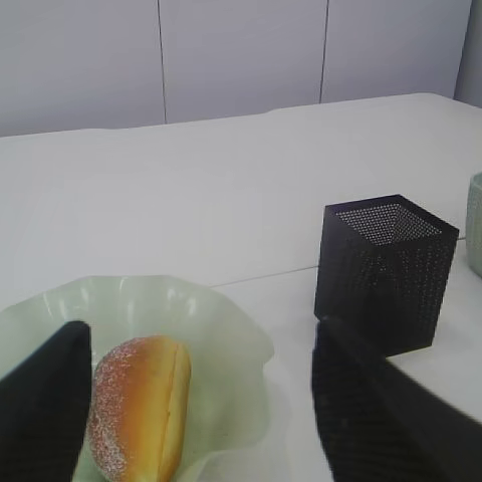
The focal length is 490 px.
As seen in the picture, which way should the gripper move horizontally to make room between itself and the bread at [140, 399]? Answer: Right
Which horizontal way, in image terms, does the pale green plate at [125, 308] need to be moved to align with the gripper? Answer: Right
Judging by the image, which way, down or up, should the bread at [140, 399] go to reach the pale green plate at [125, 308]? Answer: Up
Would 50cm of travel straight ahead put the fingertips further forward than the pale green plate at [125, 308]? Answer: Yep
